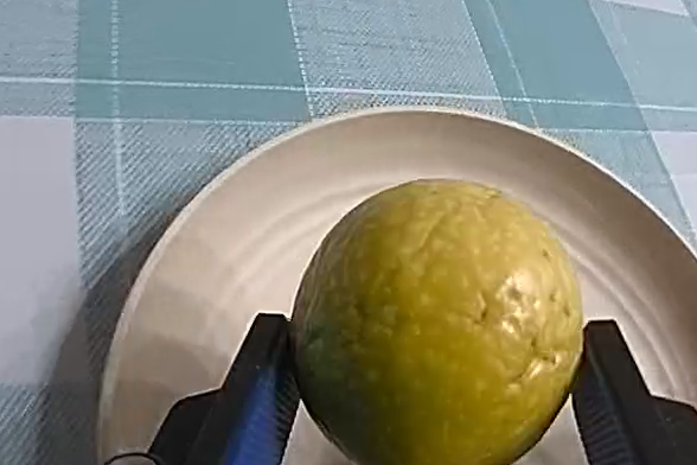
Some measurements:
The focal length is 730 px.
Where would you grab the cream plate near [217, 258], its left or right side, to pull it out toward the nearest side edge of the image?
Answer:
left
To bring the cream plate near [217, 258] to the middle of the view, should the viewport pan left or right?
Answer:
left
